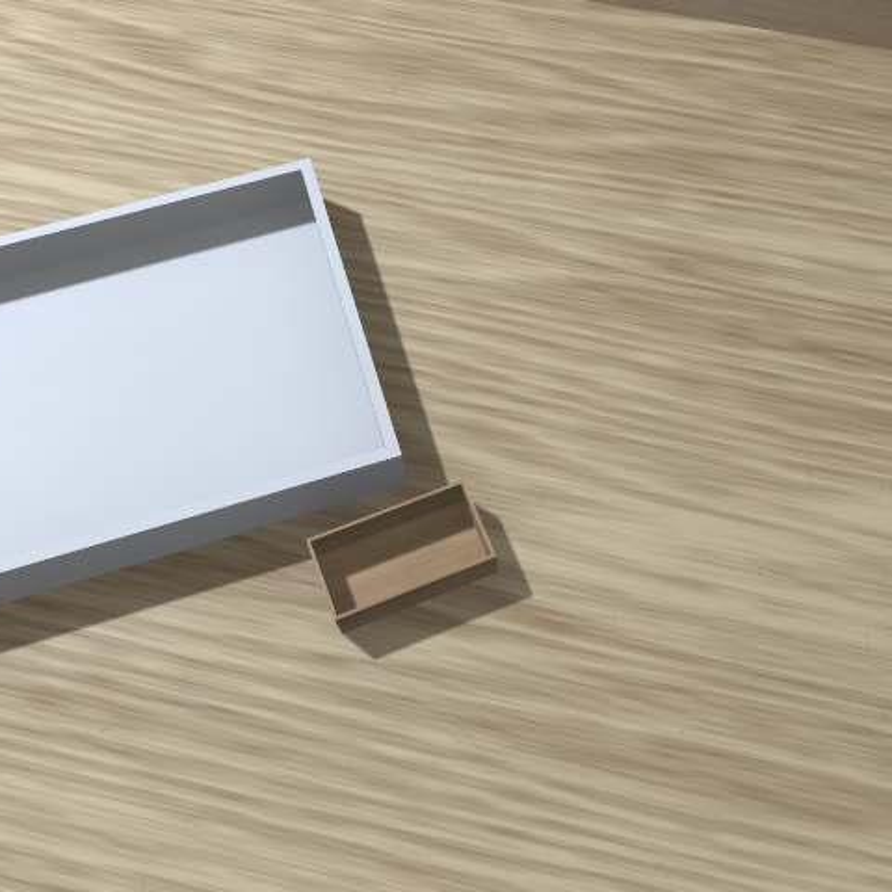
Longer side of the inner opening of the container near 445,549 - 7.1 centimetres
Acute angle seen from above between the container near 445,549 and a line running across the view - 21°
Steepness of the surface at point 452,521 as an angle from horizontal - 0°
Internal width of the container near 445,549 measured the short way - 3.7 centimetres
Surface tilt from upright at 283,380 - 90°
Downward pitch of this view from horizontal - 64°
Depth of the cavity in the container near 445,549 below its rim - 1.9 centimetres
